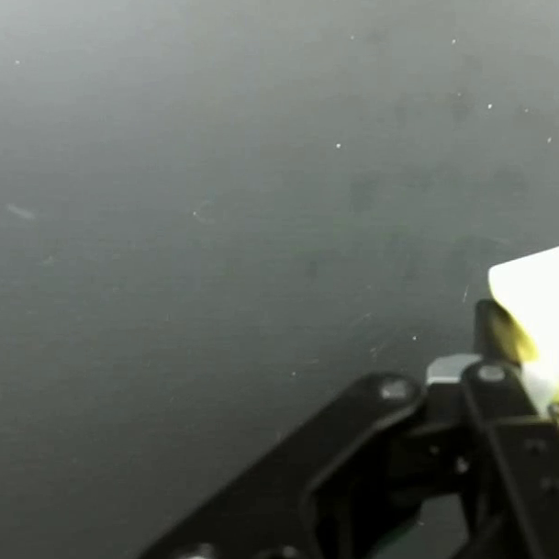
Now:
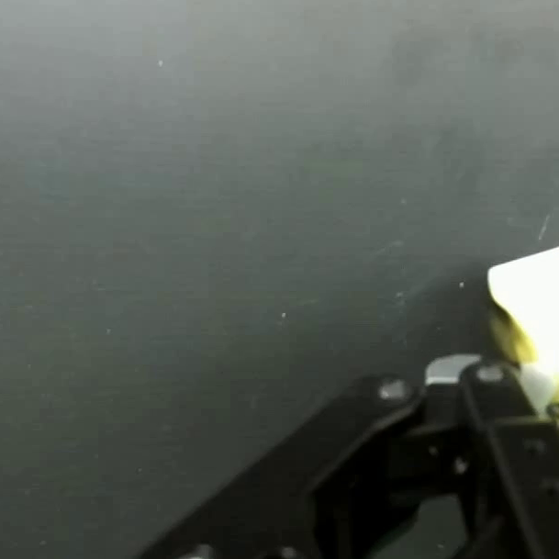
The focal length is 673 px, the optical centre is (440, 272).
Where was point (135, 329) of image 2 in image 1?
[190, 395]
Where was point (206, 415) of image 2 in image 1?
[245, 450]
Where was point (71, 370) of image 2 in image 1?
[146, 430]
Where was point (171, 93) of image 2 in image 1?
[203, 232]
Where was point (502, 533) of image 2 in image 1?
on the gripper
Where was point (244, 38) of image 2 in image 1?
[250, 191]
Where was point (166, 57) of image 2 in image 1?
[198, 209]
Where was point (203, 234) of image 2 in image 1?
[233, 324]
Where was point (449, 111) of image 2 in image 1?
[393, 223]
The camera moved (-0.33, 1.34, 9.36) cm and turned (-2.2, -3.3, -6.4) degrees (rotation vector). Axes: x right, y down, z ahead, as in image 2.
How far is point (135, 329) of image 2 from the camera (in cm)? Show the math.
Match in image 1: (190, 395)
Lens distortion: small
Corrected for the turn = (190, 395) rotated by (2.2, 3.3, 6.4) degrees = (224, 341)
Disparity in x = 224 - 135 = 89 px
Pixels from centre = 224 - 440 = -216 px
Depth = (focal length · move right - pixels from centre · move ahead) / disparity = (673 · (-0.33) - (-216) · 9.36) / 89 = (-222.09 - (-2021.76)) / 89 = 1799.67 / 89 = 20.2 cm
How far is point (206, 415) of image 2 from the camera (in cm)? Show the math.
Match in image 1: (245, 450)
Lens distortion: small
Corrected for the turn = (245, 450) rotated by (2.2, 3.3, 6.4) degrees = (271, 400)
Disparity in x = 271 - 206 = 65 px
Pixels from centre = 271 - 440 = -169 px
Depth = (focal length · move right - pixels from centre · move ahead) / disparity = (673 · (-0.33) - (-169) · 9.36) / 65 = (-222.09 - (-1581.84)) / 65 = 1359.75 / 65 = 20.9 cm
